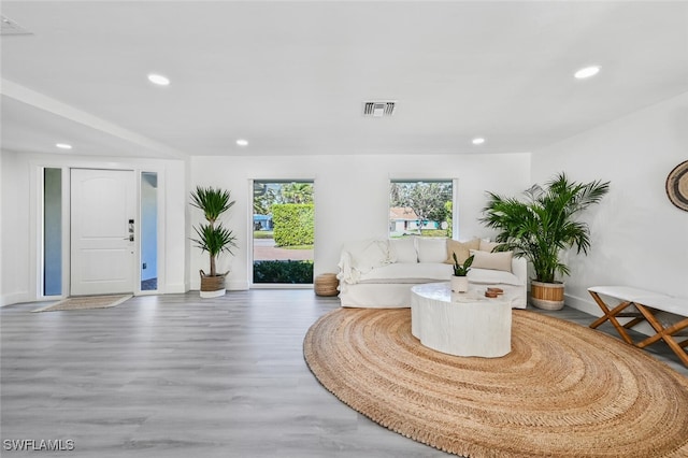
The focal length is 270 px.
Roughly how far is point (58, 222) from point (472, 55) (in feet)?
19.4

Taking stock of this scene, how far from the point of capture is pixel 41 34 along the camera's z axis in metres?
1.63

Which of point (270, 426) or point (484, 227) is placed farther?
point (484, 227)

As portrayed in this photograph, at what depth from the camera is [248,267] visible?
477cm

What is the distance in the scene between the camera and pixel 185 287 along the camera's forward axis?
450 cm

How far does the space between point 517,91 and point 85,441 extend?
3899 mm

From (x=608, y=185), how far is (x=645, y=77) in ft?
4.73

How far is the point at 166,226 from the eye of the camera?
4422 mm

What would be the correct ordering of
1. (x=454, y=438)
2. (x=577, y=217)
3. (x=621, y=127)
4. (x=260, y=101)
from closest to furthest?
(x=454, y=438) < (x=260, y=101) < (x=621, y=127) < (x=577, y=217)

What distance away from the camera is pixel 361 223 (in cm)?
474

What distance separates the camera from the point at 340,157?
185 inches

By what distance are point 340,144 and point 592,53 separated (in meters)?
2.83

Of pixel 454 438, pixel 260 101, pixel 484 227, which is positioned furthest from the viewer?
pixel 484 227

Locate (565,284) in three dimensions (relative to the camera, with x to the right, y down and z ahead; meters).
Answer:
(3.23, 0.81, 3.88)

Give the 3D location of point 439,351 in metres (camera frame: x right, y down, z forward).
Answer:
(0.87, 1.11, 2.43)

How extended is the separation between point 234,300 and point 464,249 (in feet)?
12.0

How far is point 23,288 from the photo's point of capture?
3951 millimetres

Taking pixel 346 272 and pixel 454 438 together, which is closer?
pixel 454 438

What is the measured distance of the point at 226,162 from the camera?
4.70 metres

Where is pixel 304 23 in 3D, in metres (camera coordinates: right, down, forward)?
(-0.23, -1.19, 1.54)

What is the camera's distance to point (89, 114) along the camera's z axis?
2.82 metres

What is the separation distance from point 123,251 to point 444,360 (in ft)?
16.3

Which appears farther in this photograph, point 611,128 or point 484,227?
point 484,227
